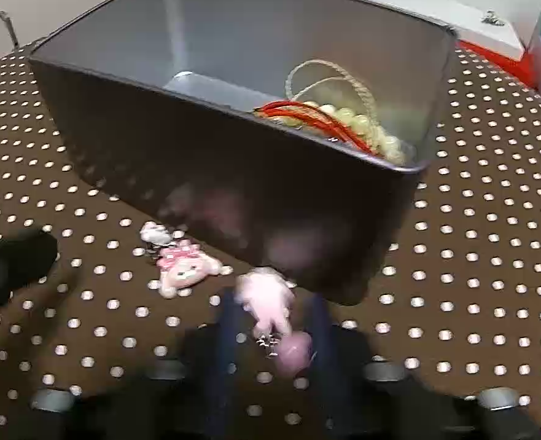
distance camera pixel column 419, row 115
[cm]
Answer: 14.7 cm
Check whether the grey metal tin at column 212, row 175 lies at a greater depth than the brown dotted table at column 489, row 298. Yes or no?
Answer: No
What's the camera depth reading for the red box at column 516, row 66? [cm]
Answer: 95.5 cm
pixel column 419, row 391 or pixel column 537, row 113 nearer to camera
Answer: Pixel column 419, row 391
